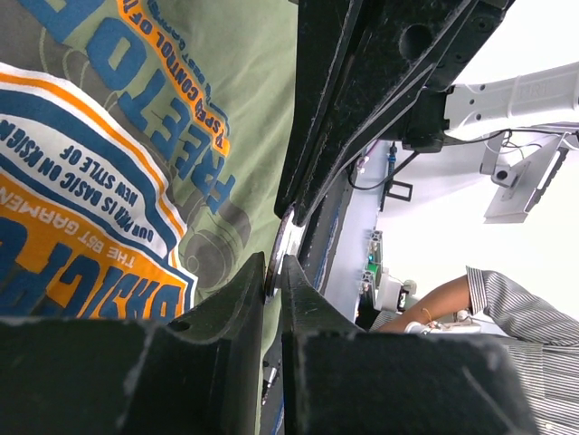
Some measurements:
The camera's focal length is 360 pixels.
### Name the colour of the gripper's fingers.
Black

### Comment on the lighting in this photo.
The lighting is bright, with the pale background on the right looking washed out.

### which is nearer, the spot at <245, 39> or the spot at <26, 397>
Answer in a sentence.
Checking the spot at <245, 39> against the spot at <26, 397>, the one with less depth is the spot at <26, 397>.

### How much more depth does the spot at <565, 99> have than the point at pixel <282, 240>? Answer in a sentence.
Relative to the point at pixel <282, 240>, the spot at <565, 99> is further back by 0.218 metres.

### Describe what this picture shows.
A black gripper is seen close up beside printed fabric, with a person's arm and striped clothing in a bright room behind it.

